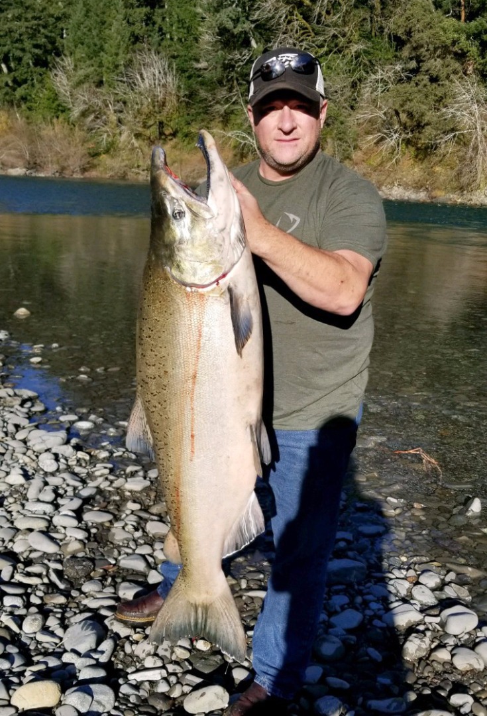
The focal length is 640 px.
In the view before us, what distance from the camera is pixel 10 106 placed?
57438 mm

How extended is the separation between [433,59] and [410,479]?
38.3m

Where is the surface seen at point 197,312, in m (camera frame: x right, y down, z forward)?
(-0.17, -0.16, 2.29)

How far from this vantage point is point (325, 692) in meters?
2.92

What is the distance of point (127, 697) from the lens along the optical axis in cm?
286

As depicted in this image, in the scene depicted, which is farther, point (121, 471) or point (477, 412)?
point (477, 412)

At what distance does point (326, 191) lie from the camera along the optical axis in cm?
257

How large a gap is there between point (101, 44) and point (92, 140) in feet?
41.4

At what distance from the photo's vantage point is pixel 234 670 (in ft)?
10.00

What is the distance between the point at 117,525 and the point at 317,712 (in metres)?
1.87

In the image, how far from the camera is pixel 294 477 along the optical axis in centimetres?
269

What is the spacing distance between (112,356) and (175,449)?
18.1 ft

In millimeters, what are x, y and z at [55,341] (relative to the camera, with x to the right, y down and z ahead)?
(-2442, -220, 8359)

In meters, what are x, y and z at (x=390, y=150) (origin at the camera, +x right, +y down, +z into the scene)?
(8.64, -12.21, 37.72)

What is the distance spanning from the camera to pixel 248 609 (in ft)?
11.4

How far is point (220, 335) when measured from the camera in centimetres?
228

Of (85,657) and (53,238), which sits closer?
(85,657)

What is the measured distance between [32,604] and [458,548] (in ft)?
8.47

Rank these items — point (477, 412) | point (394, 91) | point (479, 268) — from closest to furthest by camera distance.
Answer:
point (477, 412), point (479, 268), point (394, 91)

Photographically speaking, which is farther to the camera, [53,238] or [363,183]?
[53,238]

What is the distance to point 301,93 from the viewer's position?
101 inches

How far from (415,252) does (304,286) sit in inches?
634

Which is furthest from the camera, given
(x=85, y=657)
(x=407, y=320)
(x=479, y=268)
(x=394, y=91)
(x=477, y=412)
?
(x=394, y=91)
